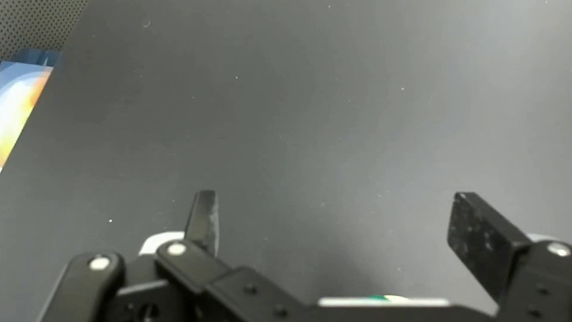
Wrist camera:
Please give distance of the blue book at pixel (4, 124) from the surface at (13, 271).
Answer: 45 centimetres.
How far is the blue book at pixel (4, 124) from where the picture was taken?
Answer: 70 centimetres.
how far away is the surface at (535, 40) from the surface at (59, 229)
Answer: 44 centimetres.
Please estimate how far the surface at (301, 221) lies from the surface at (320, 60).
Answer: 15 centimetres.
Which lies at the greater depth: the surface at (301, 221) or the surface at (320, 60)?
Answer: The surface at (320, 60).
